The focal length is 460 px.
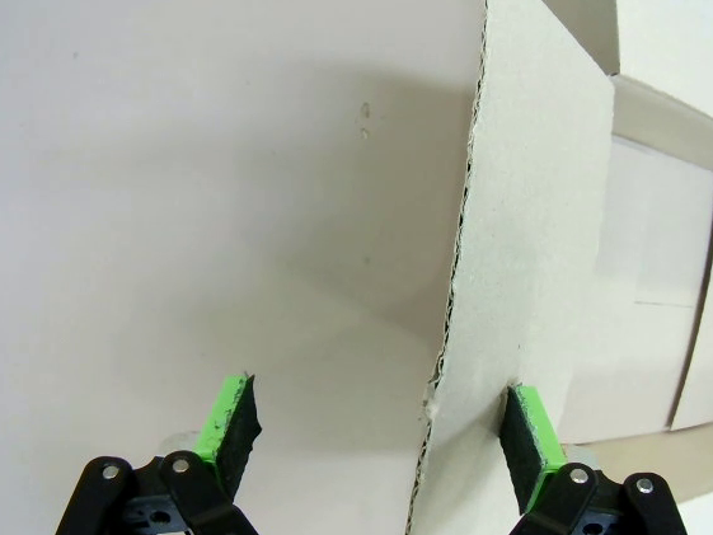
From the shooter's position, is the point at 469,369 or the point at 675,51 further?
the point at 675,51

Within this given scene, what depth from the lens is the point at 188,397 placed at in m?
0.280

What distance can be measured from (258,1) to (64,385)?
28.3 cm

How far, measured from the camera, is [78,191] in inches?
9.83

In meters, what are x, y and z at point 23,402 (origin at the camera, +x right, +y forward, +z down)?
(-0.241, 0.262, 0.096)

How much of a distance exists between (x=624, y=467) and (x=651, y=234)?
0.593ft

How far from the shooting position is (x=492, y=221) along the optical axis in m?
0.126

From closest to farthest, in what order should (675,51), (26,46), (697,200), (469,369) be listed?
(469,369) < (675,51) < (26,46) < (697,200)

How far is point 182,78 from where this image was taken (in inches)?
9.85

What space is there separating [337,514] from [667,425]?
1.022ft

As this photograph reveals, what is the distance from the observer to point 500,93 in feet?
0.394

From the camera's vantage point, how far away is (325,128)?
26.8 cm

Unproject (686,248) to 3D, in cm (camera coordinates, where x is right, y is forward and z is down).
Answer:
(27.7, 31.7, -1.8)

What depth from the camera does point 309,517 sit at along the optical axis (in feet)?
1.010

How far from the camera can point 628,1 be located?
0.563 ft

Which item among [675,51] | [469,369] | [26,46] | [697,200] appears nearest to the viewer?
[469,369]

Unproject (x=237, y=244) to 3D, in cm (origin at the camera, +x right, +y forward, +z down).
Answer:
(-7.2, 27.1, -1.4)

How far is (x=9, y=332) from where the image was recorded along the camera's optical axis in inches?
9.99

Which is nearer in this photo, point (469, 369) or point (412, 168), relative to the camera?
point (469, 369)

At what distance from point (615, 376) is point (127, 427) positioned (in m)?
0.370

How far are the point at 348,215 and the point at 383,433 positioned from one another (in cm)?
15.1

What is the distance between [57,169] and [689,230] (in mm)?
474
